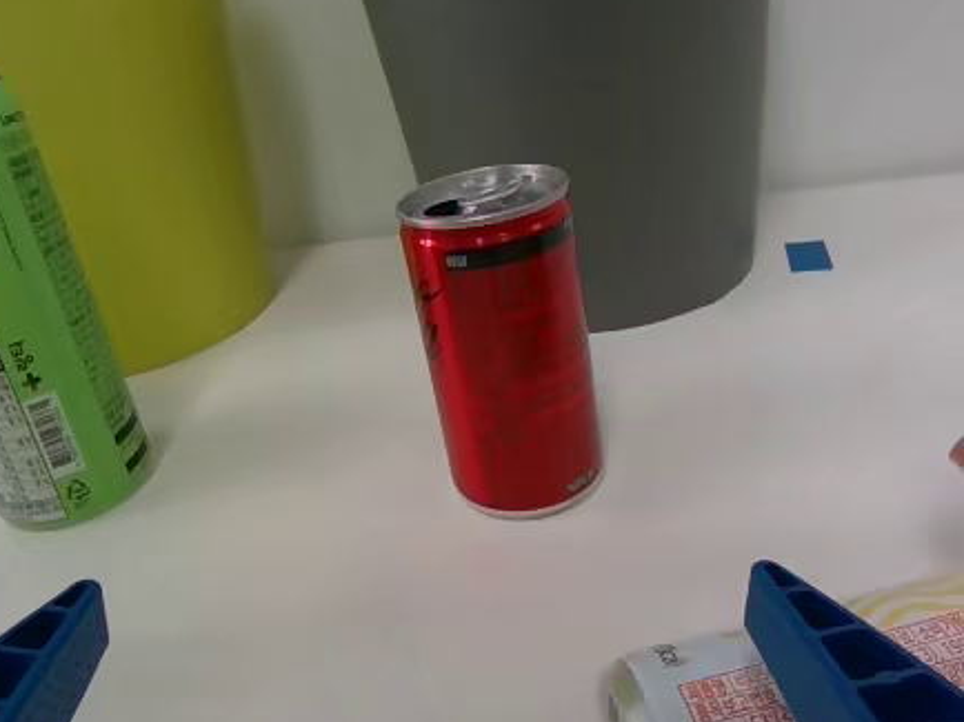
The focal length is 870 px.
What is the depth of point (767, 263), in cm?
43.0
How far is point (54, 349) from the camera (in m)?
0.308
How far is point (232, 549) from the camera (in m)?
0.301
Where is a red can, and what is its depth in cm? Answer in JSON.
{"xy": [496, 281], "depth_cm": 25.0}
